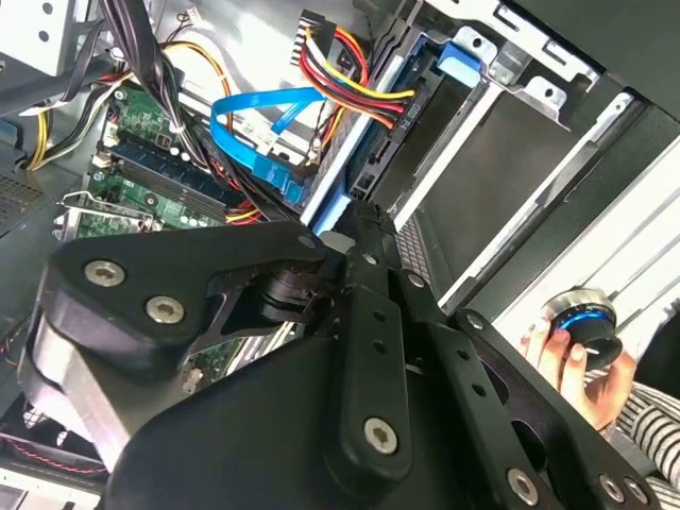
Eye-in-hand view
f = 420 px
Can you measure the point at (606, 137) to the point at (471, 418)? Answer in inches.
5.5

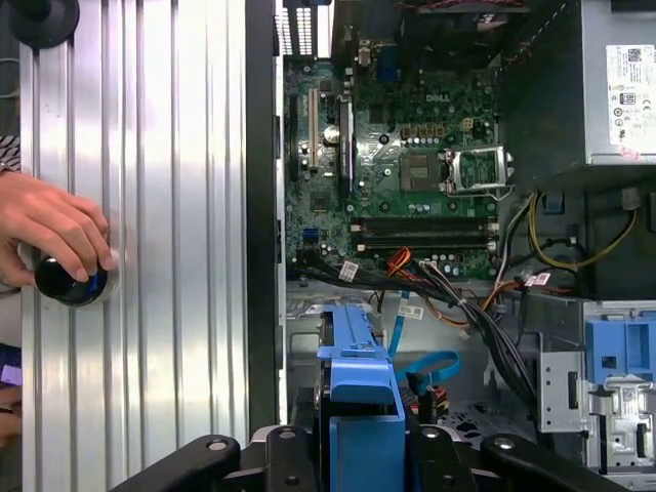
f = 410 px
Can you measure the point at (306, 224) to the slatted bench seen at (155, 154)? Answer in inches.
7.6

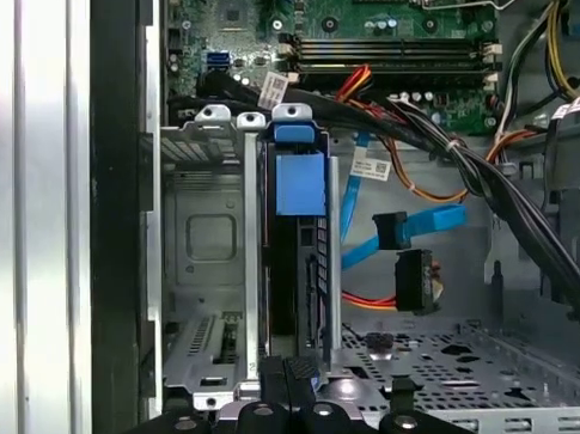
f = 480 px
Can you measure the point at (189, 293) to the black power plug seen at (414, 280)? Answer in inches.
8.1

